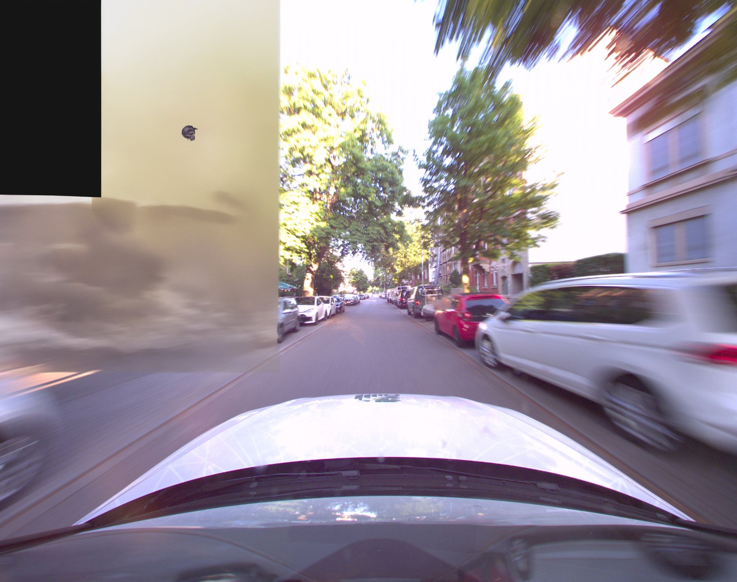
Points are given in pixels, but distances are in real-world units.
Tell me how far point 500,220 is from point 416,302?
6704 mm

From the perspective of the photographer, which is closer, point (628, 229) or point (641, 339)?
point (641, 339)

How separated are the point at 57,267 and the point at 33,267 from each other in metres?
0.48

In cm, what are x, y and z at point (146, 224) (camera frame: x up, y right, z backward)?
(209, -746, -905)

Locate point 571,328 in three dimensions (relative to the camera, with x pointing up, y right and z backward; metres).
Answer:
(-0.48, 2.43, -3.39)

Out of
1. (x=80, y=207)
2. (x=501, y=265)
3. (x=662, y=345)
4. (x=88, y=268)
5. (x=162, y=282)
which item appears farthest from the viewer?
(x=501, y=265)

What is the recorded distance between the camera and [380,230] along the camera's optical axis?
734 inches

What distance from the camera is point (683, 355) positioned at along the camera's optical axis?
231 cm

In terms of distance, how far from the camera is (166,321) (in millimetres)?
11768

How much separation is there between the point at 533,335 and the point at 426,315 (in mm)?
10640

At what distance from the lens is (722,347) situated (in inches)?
81.4

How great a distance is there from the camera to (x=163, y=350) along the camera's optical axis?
7.51 m

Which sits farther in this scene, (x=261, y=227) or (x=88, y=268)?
(x=261, y=227)

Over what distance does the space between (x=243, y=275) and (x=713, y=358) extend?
34045 mm

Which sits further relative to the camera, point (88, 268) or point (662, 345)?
point (88, 268)

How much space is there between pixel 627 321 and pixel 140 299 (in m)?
19.5

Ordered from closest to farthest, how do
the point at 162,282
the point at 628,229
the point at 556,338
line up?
the point at 556,338
the point at 628,229
the point at 162,282

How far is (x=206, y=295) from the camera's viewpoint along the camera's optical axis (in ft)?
79.4

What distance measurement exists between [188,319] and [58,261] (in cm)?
550

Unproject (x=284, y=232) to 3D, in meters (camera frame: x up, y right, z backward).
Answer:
(2.97, -4.69, -14.46)

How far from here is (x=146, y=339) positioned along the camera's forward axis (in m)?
9.17

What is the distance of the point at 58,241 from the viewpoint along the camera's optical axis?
6933 millimetres

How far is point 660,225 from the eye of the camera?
38.1ft
